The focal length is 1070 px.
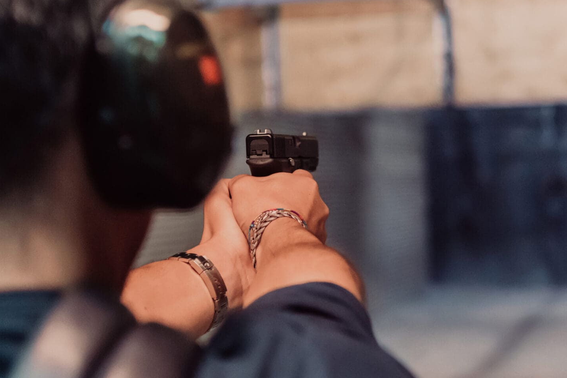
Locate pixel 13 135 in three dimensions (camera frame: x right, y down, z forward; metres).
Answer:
(-0.17, -0.03, 0.69)

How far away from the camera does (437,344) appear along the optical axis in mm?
7102

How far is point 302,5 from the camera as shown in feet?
19.7

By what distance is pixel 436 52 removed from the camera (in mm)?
5866

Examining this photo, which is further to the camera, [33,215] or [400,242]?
[400,242]

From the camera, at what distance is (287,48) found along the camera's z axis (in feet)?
19.8

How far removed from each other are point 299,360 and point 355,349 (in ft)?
0.14

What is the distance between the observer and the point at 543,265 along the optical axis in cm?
1202

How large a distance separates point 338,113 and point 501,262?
5202 mm

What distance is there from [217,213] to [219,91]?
57cm

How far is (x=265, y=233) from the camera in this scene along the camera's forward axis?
3.53ft

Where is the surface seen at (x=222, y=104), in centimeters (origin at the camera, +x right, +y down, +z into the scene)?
(-4, -6, 74)

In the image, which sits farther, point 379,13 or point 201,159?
point 379,13

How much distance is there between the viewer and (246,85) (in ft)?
19.6

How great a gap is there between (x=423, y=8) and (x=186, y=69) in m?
5.32

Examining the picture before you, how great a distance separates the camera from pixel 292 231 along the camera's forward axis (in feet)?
3.42

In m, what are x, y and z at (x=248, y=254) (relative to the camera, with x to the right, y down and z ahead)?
(-0.04, 0.08, 1.30)

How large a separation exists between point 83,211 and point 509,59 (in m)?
5.42

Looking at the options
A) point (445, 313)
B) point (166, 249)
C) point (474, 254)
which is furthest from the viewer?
point (474, 254)

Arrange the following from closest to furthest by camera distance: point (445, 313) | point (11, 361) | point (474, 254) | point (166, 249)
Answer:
point (11, 361)
point (166, 249)
point (445, 313)
point (474, 254)

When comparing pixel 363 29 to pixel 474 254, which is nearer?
pixel 363 29

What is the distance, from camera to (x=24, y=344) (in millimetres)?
660

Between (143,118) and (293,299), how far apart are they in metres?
0.18
